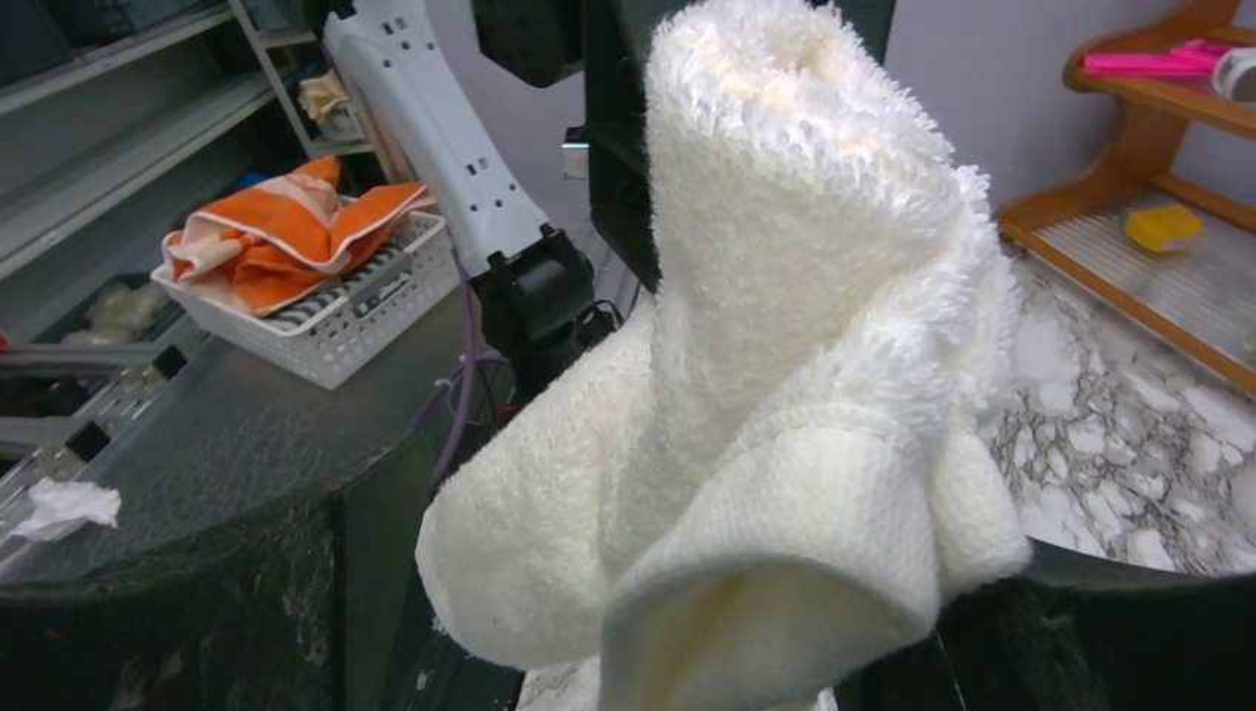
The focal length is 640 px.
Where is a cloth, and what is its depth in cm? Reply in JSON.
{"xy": [280, 236], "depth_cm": 65.3}
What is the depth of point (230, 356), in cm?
72.0
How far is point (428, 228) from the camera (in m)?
0.716
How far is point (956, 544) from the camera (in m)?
0.067
